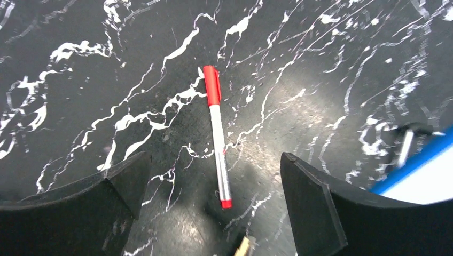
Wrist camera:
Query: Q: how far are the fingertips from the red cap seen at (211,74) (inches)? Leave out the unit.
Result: 4.3
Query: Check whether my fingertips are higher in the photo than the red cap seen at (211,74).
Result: no
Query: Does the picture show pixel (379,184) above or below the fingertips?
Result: below
